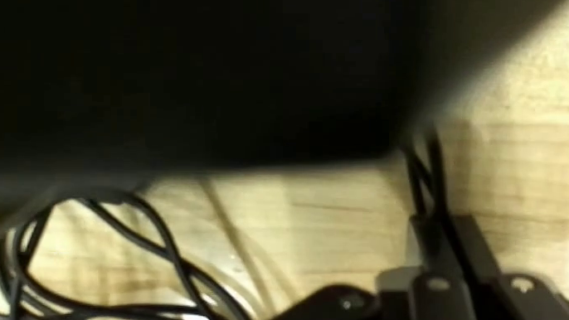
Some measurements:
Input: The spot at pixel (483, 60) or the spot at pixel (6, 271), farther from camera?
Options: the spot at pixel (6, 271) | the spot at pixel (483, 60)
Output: the spot at pixel (6, 271)
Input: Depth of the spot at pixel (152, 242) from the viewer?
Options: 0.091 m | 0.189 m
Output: 0.189 m
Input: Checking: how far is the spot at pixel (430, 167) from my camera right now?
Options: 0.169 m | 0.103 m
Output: 0.169 m
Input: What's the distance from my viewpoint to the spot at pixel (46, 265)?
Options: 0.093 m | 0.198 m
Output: 0.198 m
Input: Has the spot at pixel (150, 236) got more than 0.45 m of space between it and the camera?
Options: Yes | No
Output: No
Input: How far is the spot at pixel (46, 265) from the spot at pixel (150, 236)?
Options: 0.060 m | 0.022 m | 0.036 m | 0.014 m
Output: 0.036 m
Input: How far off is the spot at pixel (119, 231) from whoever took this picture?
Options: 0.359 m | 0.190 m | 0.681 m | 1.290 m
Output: 0.190 m
